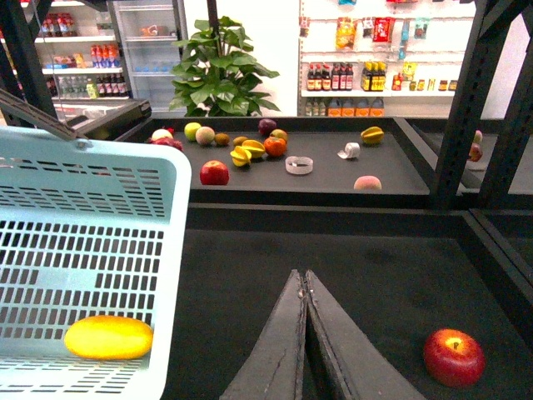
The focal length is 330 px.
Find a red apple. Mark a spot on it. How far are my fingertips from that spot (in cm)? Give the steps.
Where the fingertips would meet: at (292, 278), depth ≈ 10.0 cm
Red apple: at (453, 356), depth ≈ 49.2 cm
Forward = object depth − fingertip depth = 49.2 − 10.0 = 39.2 cm
Right of the fingertips ≈ 27.2 cm
Down from the fingertips ≈ 20.6 cm
Total distance = √(forward² + right² + down²) = √(39.2² + 27.2² + 20.6²) = 52.0 cm
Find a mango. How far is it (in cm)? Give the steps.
Location: (107, 338)
Edges: (107, 359), (109, 315)
Size in pixels = √((109 − 107)² + (359 − 315)²) = 44 px
Physical size ≈ 5.6 cm
Depth = focal length × physical size / size in pixels = 330 × 5.6 / 44 = 42.0 cm
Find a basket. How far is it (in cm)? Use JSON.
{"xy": [92, 251], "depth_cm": 52.7}
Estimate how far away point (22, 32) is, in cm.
75.6
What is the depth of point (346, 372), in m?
0.061
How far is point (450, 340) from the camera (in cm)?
50.8
